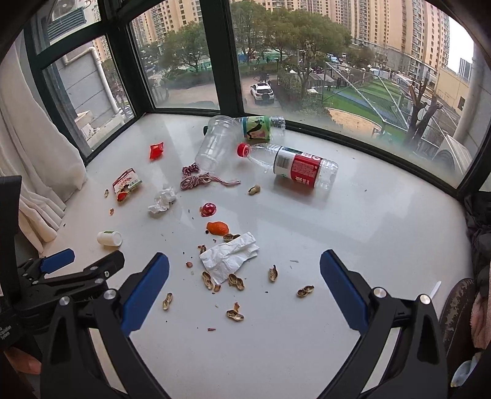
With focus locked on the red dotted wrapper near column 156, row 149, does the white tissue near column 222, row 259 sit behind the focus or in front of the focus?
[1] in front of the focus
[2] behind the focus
[1] in front of the focus
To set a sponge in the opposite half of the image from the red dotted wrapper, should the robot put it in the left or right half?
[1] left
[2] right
[2] right
